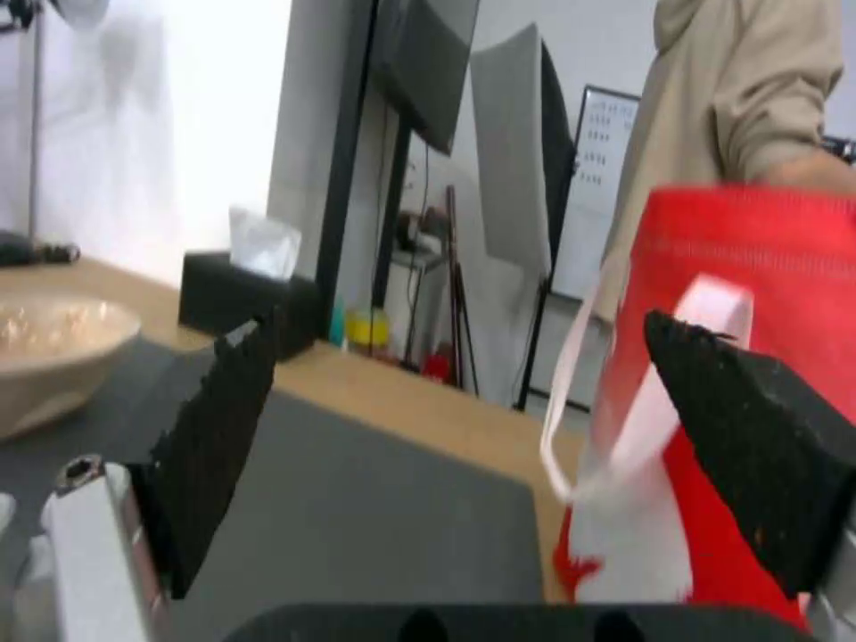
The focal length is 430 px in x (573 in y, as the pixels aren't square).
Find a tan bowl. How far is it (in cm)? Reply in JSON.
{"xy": [69, 355], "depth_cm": 41.8}
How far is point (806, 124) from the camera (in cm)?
73.2
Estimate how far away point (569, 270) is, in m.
2.736
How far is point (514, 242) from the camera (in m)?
1.854
